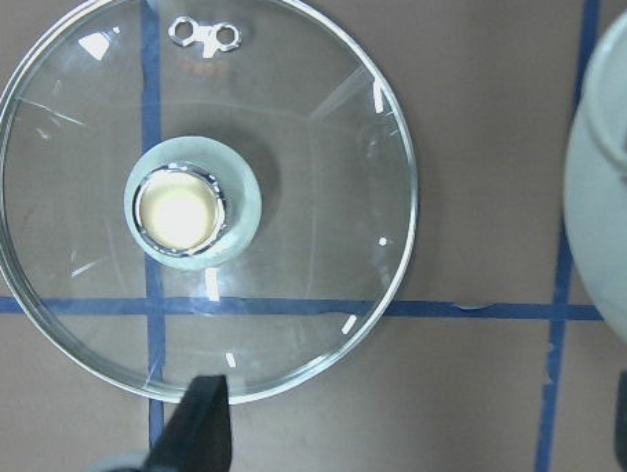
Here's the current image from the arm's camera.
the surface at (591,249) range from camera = 30.3 centimeters
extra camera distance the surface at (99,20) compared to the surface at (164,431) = 23.2 centimeters
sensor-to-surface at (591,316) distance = 37.3 centimeters
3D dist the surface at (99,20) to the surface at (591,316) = 32.4 centimeters
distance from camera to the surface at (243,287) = 37.9 centimeters
